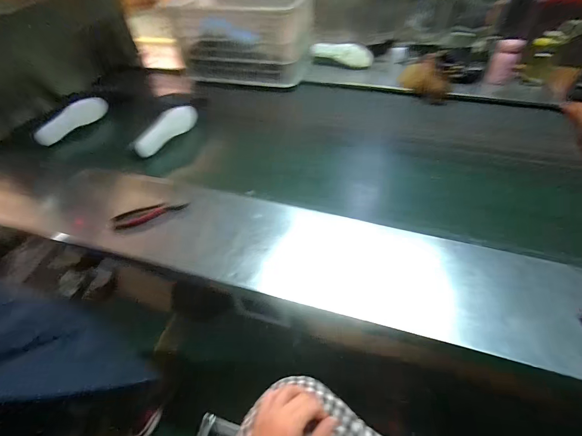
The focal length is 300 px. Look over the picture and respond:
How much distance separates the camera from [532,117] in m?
0.968

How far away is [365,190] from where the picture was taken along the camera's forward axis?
1475 millimetres

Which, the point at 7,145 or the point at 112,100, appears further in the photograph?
the point at 112,100

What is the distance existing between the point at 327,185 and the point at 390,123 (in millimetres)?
407

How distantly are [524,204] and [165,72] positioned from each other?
5.312 ft

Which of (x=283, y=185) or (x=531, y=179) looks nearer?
(x=531, y=179)

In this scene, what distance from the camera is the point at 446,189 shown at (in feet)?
4.063

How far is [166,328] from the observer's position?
126.2 cm

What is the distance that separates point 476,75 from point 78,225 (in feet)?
5.971

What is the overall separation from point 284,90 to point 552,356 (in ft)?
4.298

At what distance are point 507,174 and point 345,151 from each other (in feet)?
2.200

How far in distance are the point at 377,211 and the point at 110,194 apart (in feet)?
4.092

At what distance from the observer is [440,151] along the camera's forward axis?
4.066 ft

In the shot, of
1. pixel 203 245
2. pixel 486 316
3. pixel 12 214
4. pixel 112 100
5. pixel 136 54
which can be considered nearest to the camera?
pixel 486 316

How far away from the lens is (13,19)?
1.058m

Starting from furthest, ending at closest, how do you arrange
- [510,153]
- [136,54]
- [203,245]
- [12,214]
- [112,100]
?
[136,54] → [112,100] → [12,214] → [510,153] → [203,245]

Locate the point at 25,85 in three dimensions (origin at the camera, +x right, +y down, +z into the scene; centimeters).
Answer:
(-101.4, -50.6, 115.7)

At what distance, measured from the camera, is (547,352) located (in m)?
0.560

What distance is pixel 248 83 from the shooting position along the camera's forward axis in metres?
1.336

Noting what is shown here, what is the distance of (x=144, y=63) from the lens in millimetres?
1594

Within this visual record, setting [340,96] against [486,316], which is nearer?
[486,316]

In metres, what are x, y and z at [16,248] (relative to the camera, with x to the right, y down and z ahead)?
(-1.221, 0.135, 1.345)

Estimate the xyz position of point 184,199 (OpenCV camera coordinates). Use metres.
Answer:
(-0.285, -0.050, 0.814)
